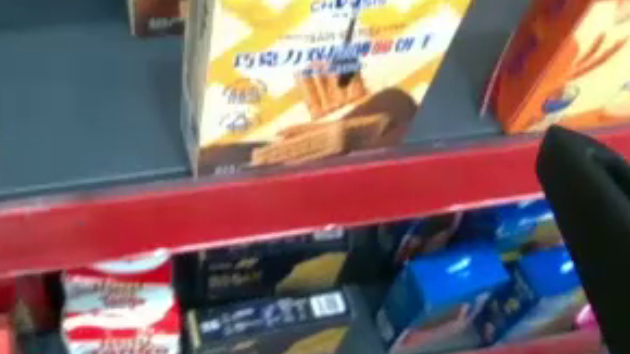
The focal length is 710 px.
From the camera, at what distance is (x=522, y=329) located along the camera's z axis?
78.4cm

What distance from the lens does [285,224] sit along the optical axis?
0.382 m

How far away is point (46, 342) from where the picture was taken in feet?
2.210

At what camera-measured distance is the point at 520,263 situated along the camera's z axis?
0.727 metres

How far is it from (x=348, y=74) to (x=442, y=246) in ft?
1.552

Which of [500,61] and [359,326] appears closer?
[500,61]

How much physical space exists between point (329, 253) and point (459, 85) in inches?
12.31

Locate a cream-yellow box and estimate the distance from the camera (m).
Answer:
(322,33), 0.281 m

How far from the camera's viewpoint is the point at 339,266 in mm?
728

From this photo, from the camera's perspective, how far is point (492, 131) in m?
0.403

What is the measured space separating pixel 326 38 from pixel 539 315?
56.7 cm

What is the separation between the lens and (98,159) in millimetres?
349

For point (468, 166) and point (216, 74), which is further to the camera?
point (468, 166)

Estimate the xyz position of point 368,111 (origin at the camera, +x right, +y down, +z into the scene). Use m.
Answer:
(0.023, -0.030, 0.335)

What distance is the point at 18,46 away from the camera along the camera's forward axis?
0.379m

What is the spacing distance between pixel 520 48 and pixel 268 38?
0.162 metres

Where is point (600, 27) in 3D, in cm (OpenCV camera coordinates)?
(12.9, -6.9, 34.3)

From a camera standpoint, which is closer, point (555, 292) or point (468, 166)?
point (468, 166)
